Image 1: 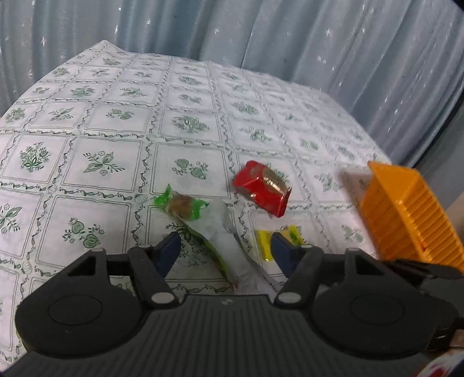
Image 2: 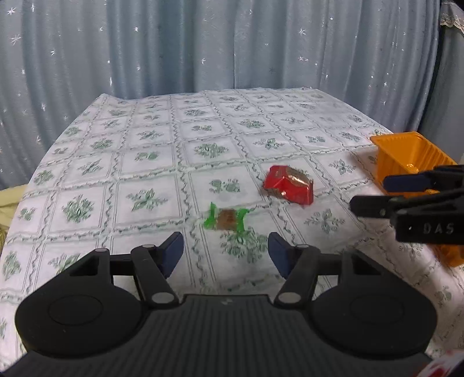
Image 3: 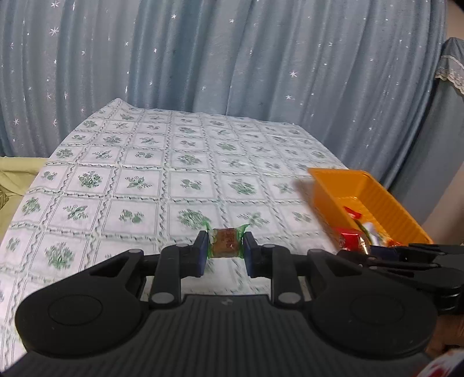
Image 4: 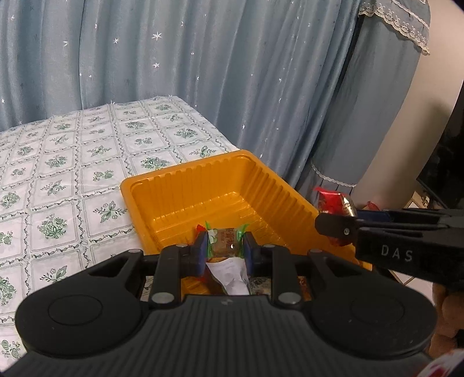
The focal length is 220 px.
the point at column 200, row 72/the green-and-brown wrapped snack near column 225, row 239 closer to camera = The green-and-brown wrapped snack near column 225, row 239
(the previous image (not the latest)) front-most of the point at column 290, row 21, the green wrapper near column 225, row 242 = The green wrapper near column 225, row 242
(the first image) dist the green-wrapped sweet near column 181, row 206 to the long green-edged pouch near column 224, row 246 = 0.053 m
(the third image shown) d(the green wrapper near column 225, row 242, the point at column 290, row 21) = 0.900 m
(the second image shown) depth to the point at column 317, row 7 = 0.516 m
